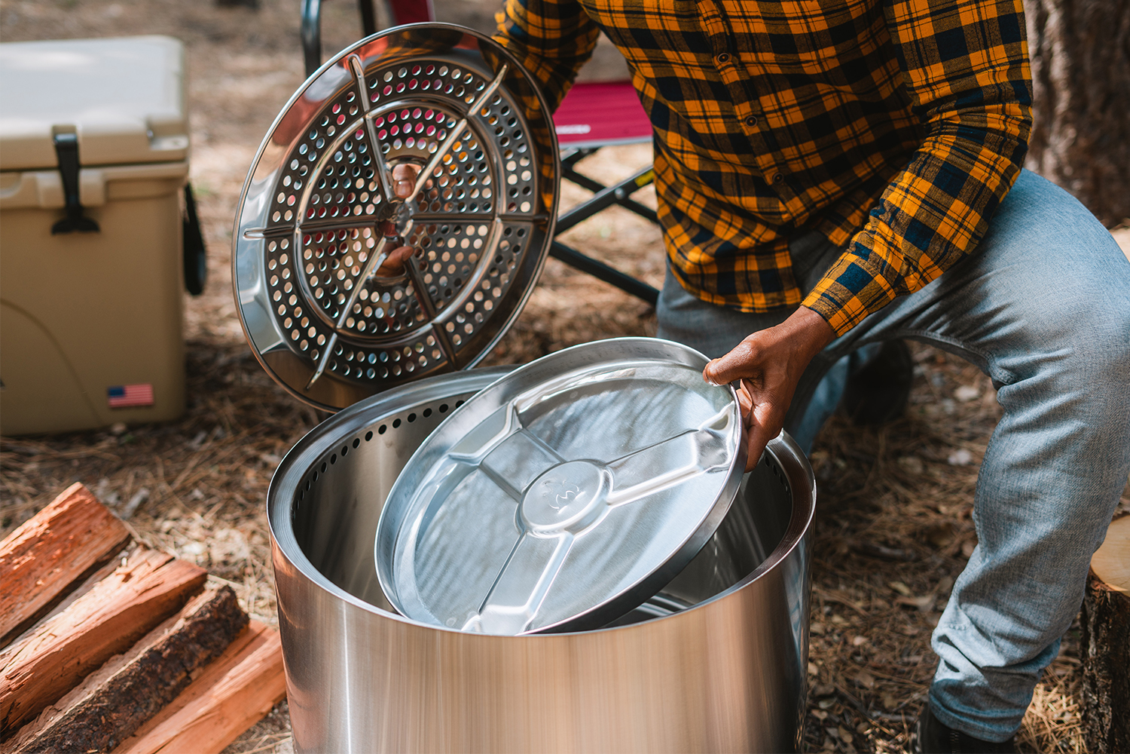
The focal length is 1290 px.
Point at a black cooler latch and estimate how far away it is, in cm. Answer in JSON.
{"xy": [70, 188], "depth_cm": 160.4}
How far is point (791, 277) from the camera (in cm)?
138.9
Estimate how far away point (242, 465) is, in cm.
182.1
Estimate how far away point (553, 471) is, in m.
1.238
